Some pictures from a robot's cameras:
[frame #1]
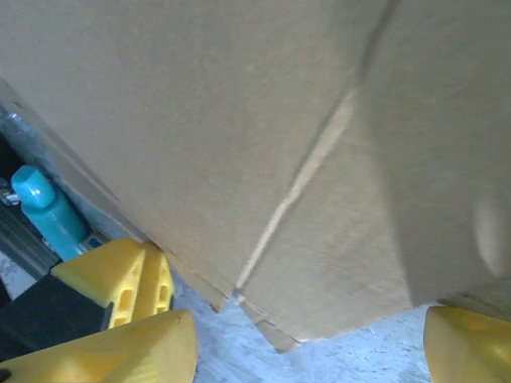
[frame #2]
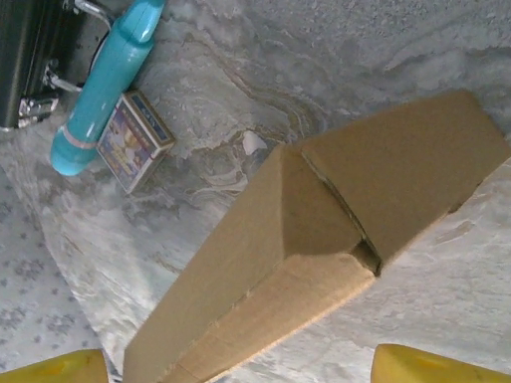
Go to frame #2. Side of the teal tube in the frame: left.
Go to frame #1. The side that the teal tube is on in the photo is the left.
